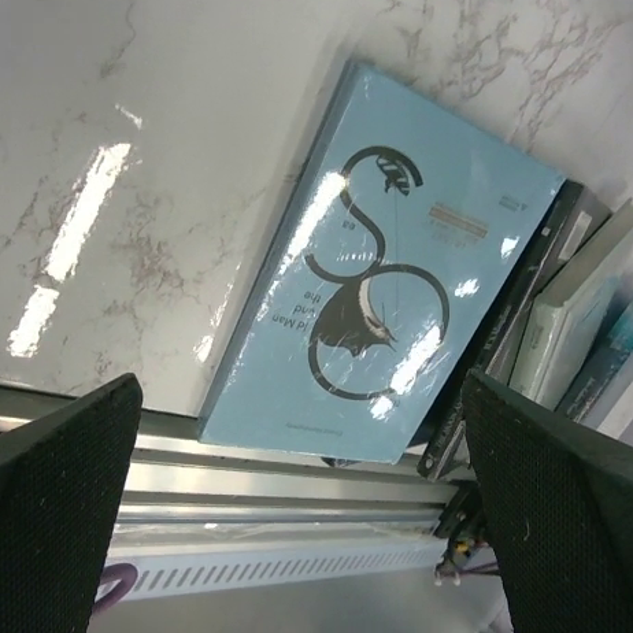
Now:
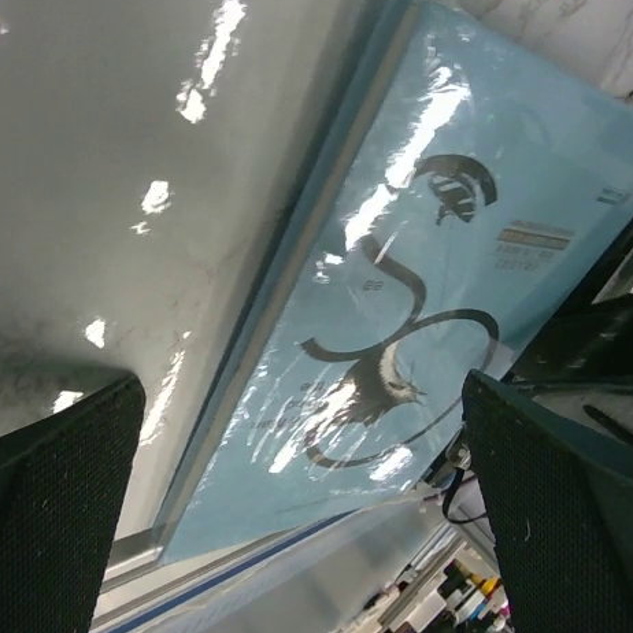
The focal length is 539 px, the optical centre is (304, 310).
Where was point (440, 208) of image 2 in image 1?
[386, 181]
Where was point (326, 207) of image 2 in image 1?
[318, 166]
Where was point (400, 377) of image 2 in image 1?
[375, 315]
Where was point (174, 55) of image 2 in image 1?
[249, 78]
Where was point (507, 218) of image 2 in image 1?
[433, 199]
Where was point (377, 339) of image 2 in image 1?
[355, 271]
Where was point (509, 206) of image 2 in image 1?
[432, 190]
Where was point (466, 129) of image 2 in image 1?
[394, 134]
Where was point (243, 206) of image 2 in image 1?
[275, 166]
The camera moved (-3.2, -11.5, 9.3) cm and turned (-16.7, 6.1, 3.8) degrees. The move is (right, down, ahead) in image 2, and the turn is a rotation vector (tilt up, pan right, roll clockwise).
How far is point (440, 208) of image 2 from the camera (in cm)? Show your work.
Same point in image 1: (386, 181)
Lens distortion: small
Without the rotation = (386, 181) rotated by (16.7, -6.1, -3.8) degrees = (319, -5)
Parallax in y = -5 - 208 = -213 px
Pixels from centre = -5 - 310 = -315 px
Depth = (focal length · move down - pixels from centre · move ahead) / parallax = (539 · (-11.5) - (-315) · 9.3) / (-213) = (-6198.5 - (-2929.5)) / (-213) = -3269 / (-213) = 15.3 cm
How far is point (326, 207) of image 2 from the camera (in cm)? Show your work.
Same point in image 1: (318, 166)
Lens distortion: small
Without the rotation = (318, 166) rotated by (16.7, -6.1, -3.8) degrees = (241, -22)
Parallax in y = -22 - 207 = -229 px
Pixels from centre = -22 - 310 = -332 px
Depth = (focal length · move down - pixels from centre · move ahead) / parallax = (539 · (-11.5) - (-332) · 9.3) / (-229) = (-6198.5 - (-3087.6)) / (-229) = -3110.9 / (-229) = 13.6 cm
